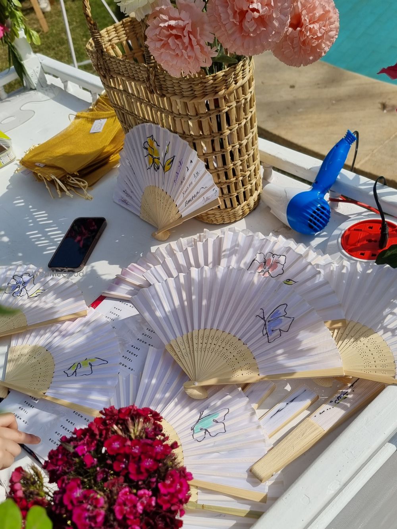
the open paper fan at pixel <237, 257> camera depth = 44 inches.
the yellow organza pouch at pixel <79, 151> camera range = 56 inches.
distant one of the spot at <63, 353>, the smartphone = The smartphone.
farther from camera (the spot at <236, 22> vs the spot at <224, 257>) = The spot at <224, 257>.
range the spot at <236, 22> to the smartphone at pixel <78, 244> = 21 inches.
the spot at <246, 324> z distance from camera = 40 inches.
